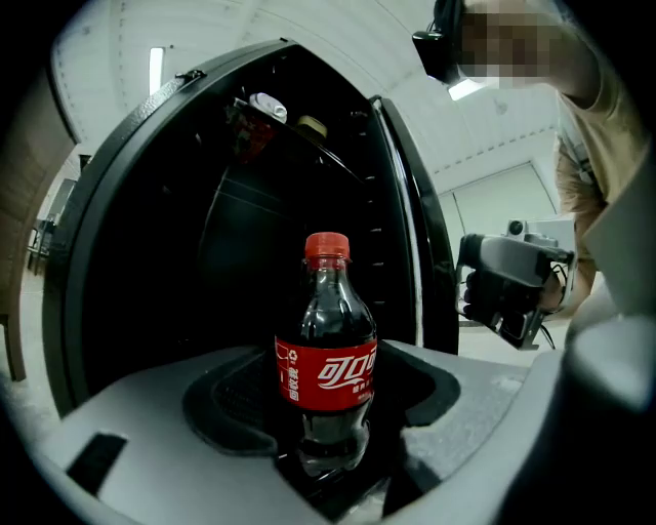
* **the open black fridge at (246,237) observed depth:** 36.4 centimetres
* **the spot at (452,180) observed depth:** 246.6 centimetres
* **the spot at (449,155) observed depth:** 216.2 centimetres
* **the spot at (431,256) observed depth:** 22.7 centimetres
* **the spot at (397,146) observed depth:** 30.4 centimetres
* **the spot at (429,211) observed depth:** 24.1 centimetres
